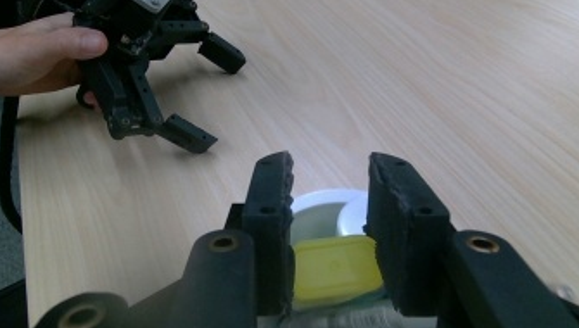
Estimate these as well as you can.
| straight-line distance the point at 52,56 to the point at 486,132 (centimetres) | 31.6 |
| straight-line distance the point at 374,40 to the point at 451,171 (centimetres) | 16.4 |
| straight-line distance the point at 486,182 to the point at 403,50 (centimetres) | 15.4 |
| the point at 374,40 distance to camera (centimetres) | 36.6 |
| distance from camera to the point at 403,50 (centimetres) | 35.1 |
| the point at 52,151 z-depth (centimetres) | 32.7 |
